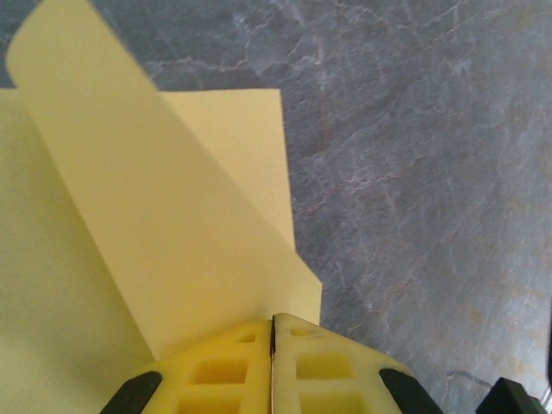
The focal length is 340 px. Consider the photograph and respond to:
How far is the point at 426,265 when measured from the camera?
183 millimetres

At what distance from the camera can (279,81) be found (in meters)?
0.11

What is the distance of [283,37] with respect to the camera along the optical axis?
0.11 m

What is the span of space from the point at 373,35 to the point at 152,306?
0.443 ft

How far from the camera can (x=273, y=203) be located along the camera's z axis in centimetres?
11.0

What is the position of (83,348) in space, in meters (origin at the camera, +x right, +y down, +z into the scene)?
(-0.043, 0.032, 0.077)

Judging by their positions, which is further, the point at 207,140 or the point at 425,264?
the point at 425,264

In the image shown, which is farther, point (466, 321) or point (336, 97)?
point (466, 321)

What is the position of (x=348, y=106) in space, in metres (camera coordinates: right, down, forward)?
(0.030, -0.040, 0.134)

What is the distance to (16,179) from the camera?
6.8cm

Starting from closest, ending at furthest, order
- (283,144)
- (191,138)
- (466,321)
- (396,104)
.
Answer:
(191,138) < (283,144) < (396,104) < (466,321)

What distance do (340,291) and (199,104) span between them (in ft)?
0.29

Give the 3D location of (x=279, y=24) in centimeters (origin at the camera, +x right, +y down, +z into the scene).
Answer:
(0.3, -6.0, 11.0)

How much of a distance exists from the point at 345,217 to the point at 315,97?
0.05 m

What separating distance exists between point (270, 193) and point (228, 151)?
0.02m

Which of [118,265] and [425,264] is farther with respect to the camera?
[425,264]

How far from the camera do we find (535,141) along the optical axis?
0.31 meters

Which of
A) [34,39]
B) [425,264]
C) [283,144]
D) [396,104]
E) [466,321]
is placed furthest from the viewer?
[466,321]

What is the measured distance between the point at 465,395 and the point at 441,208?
139mm

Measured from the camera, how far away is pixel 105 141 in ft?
0.24

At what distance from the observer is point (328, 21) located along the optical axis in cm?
12.5

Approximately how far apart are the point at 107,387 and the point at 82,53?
0.08 metres

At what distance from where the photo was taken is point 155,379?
60 millimetres
